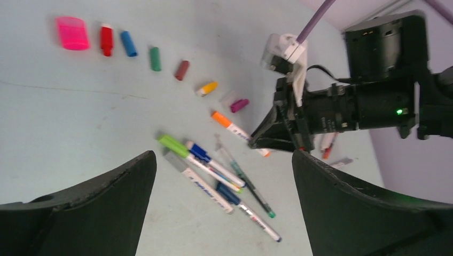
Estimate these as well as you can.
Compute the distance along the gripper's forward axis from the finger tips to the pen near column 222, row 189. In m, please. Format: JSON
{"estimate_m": 0.053}
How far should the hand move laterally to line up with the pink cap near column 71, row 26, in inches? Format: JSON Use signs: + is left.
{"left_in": 6.5}
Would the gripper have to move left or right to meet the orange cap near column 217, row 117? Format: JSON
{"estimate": "left"}
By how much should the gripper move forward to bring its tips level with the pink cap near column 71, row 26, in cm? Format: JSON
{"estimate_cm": 15.9}
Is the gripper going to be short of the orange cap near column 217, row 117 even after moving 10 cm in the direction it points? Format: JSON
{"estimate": true}
